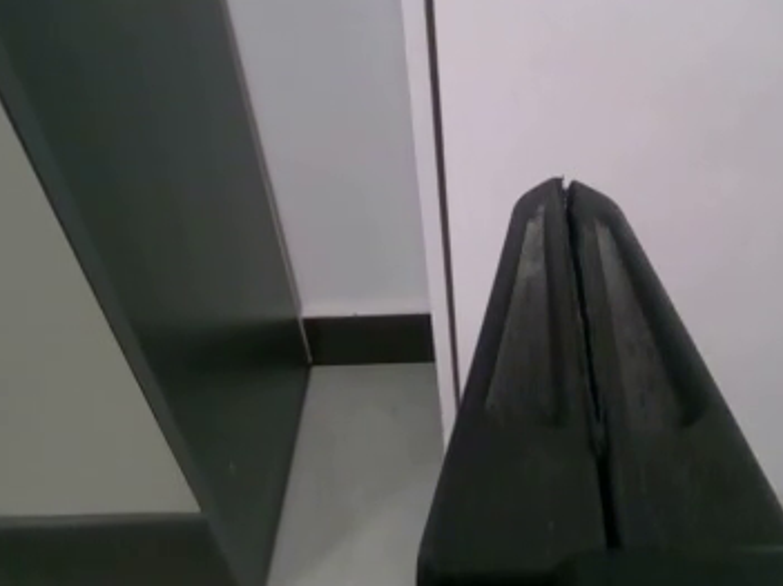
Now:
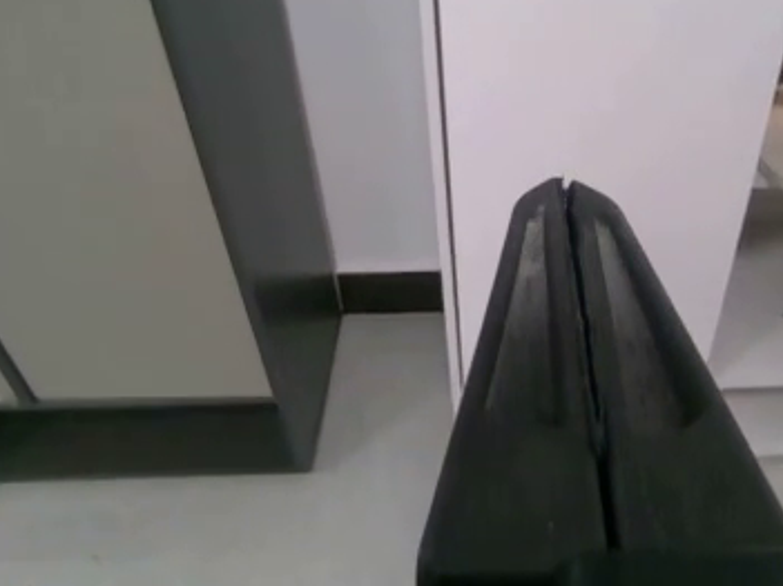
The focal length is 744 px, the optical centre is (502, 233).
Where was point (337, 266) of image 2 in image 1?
[304, 308]
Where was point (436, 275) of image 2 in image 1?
[426, 318]
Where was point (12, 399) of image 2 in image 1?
out of view
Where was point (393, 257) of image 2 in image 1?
[376, 297]
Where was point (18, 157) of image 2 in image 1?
out of view
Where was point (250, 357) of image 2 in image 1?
[165, 460]
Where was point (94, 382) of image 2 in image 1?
out of view
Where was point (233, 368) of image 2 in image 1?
[141, 474]
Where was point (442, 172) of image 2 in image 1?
[438, 207]
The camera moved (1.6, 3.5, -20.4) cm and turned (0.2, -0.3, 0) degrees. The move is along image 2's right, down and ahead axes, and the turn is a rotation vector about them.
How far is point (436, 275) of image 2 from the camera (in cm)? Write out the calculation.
Same point in image 1: (426, 318)
Lens distortion: small
Without the rotation = (426, 318) rotated by (-0.2, 0.3, 0) degrees = (430, 321)
Disparity in y = 321 - 275 = 46 px
Pixels from centre = 321 - 233 = 88 px
Depth = (focal length * move down - pixels from centre * move ahead) / disparity = (744 * 3.5 - 88 * (-20.4)) / 46 = (2604 - (-1795.2)) / 46 = 4399.2 / 46 = 95.6 cm
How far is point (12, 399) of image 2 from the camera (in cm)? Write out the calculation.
Same point in image 1: out of view, so can't triangulate
Depth by eye ≈ 72.2 cm
